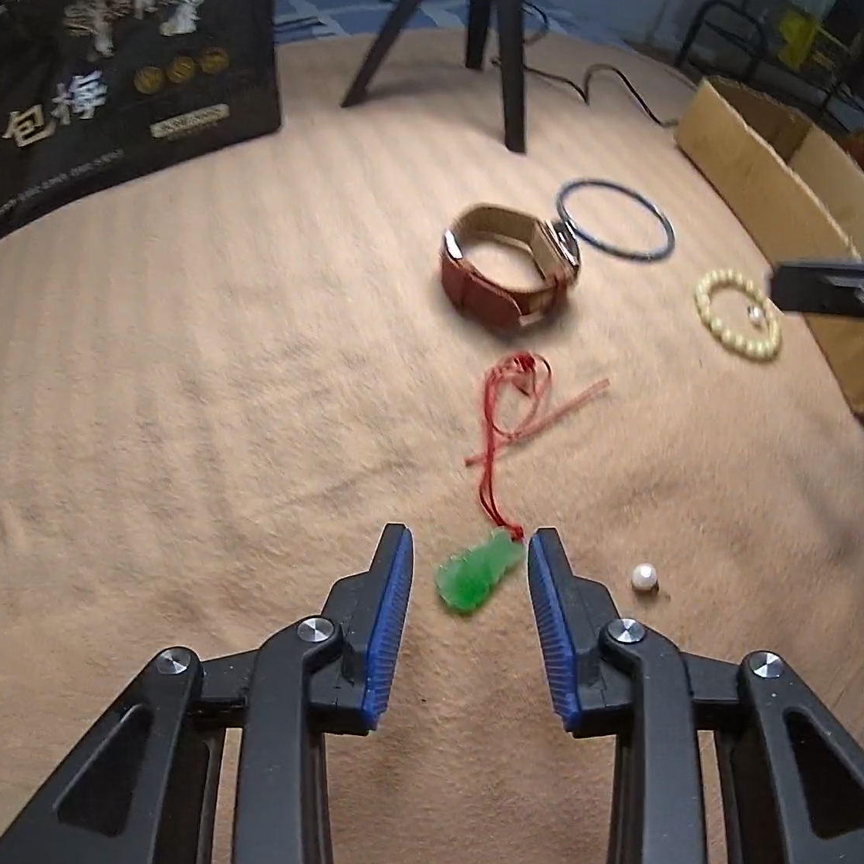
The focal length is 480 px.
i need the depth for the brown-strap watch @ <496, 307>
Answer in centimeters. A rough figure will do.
Its depth is about 18 centimeters.
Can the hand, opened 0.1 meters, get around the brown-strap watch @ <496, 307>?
yes
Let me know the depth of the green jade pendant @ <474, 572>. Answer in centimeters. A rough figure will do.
15 centimeters, roughly.
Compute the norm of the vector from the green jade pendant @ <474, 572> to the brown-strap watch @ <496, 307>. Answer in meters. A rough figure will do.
Somewhere around 0.10 meters.
